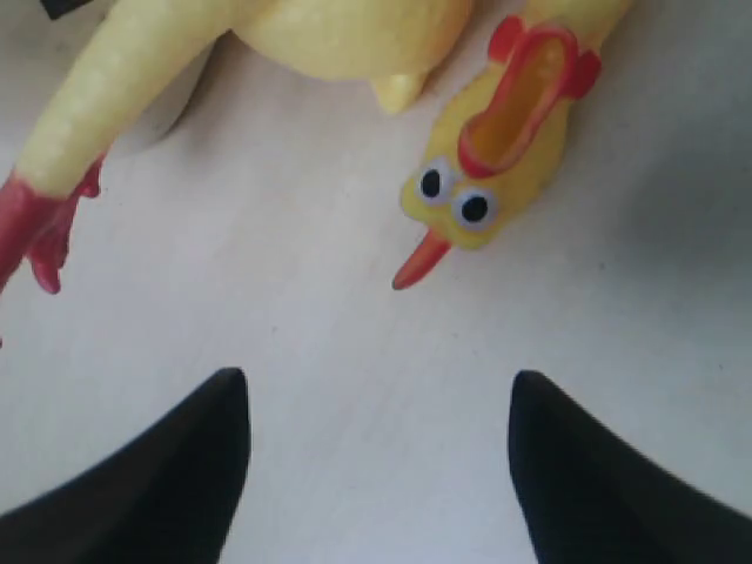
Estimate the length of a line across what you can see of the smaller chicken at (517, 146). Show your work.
True size ≈ 3.2 cm
Opposite edges: (444, 110), (557, 166)
Size in pixels = √((557 - 444)² + (166 - 110)²) = 126 px
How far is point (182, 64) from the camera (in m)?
0.134
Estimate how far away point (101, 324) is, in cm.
24.6
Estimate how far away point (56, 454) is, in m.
0.251
